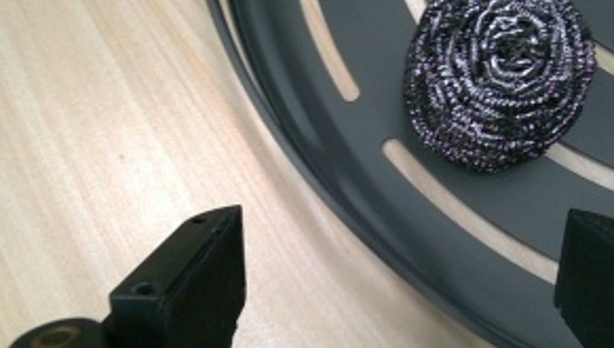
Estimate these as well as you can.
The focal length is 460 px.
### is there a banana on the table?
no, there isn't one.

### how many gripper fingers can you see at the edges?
there are two gripper fingers in view.

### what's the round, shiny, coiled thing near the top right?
it's a metal scourer.

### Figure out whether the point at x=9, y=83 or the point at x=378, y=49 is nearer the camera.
point at x=378, y=49

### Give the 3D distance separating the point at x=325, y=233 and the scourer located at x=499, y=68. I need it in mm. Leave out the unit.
85

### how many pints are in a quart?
there are 2 pints in a quart.

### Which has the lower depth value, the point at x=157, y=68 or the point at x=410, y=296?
point at x=410, y=296

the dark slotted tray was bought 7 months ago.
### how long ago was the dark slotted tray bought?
it was bought 7 months ago.

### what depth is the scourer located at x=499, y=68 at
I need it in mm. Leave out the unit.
133

